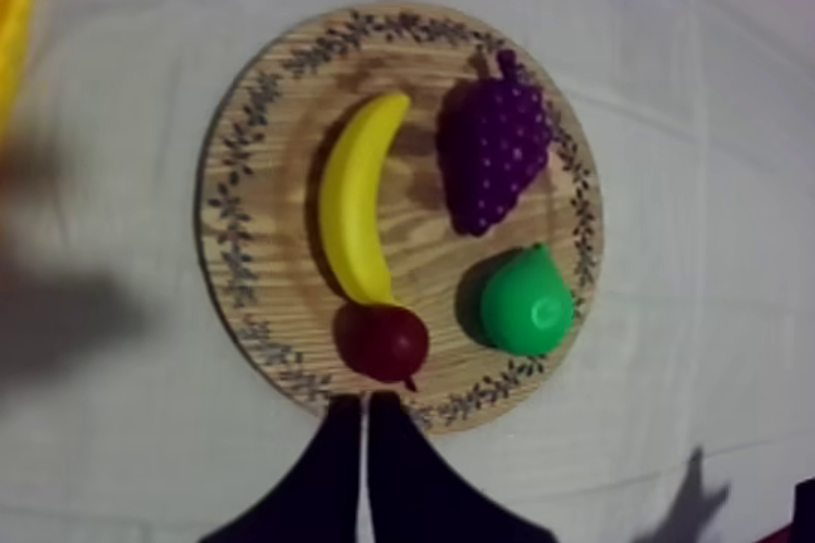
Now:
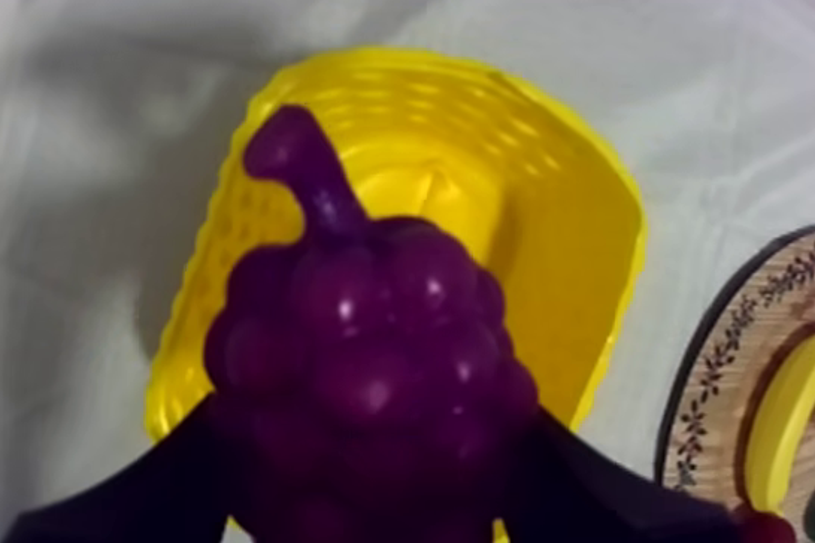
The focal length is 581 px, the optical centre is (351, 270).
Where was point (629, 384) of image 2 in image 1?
[144, 179]
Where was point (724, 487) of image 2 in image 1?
[309, 284]
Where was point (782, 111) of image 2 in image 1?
out of view
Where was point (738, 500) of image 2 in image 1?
[337, 300]
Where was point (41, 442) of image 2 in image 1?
out of view
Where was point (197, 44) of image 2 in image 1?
out of view
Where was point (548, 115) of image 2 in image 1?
out of view
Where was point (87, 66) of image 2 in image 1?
out of view
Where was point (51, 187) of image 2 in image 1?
out of view
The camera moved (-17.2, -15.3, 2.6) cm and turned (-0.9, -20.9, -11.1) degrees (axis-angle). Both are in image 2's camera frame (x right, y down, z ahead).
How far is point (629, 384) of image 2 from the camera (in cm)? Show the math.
In image 1: (144, 179)
Lens distortion: too large to triangulate
Depth ≈ 35.1 cm
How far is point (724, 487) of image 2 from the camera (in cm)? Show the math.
In image 1: (309, 284)
Lens distortion: too large to triangulate
Depth ≈ 34.8 cm
